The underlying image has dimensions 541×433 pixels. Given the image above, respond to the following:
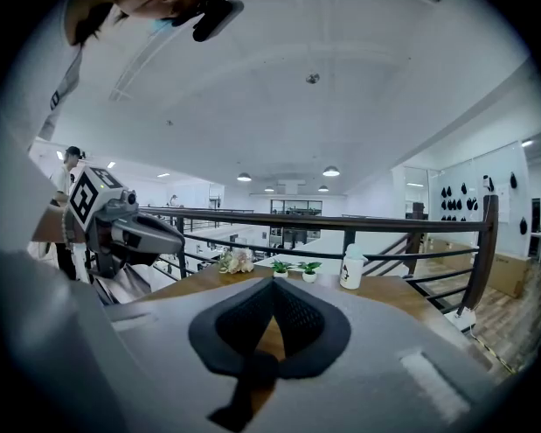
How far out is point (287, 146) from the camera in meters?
3.761

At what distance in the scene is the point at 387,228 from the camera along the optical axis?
610 millimetres

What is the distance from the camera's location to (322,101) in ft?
6.973

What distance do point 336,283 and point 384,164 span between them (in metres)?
3.440

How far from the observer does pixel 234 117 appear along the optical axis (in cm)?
265.3

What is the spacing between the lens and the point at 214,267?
655mm

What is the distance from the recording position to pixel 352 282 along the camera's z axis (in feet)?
1.471

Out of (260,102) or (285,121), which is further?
(285,121)

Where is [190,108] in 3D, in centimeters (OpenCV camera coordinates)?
(-178.0, -234.0, 214.8)

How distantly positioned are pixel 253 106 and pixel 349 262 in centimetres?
331.3

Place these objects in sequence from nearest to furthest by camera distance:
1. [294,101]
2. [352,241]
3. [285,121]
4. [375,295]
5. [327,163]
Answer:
[375,295] < [352,241] < [294,101] < [285,121] < [327,163]

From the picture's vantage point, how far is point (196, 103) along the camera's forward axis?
2068 millimetres

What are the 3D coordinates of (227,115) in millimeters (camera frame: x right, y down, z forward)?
(-1018, -2348, 2573)

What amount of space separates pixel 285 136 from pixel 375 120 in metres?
2.360

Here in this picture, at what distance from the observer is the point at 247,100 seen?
222.3 centimetres

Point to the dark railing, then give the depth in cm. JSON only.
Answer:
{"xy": [343, 225], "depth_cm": 68.8}

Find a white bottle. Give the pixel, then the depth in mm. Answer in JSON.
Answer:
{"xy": [350, 269], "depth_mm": 454}

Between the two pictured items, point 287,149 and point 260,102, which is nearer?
point 260,102

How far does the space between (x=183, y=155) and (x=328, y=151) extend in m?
4.585
